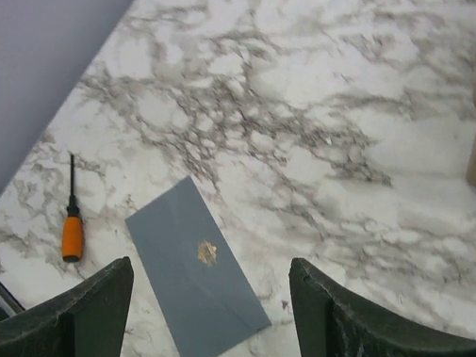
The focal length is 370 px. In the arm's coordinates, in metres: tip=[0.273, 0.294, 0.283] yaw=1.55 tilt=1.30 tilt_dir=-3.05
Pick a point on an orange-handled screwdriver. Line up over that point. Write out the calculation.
Orange-handled screwdriver: at (73, 226)
Spot straight below the gripper: (314, 333)
Gap right in the picture ≈ -0.316 m
Gap up in the picture ≈ 0.158 m
Picture right, in the arm's axes = (cos(yaw), sin(yaw)) = (cos(1.55), sin(1.55)) = (0.021, 1.000)
Picture up, in the arm's axes = (-sin(yaw), cos(yaw)) = (-1.000, 0.021)
Move = gap right × picture right + gap up × picture up = -0.316 × (0.021, 1.000) + 0.158 × (-1.000, 0.021) = (-0.165, -0.313) m
Goal = tip + move = (0.273, 0.294) + (-0.165, -0.313) = (0.108, -0.019) m
Length of the move = √((-0.165)² + (-0.313)²) = 0.354 m
Lined up before moving (within 0.02 m)? 0.354 ≥ 0.02, so no
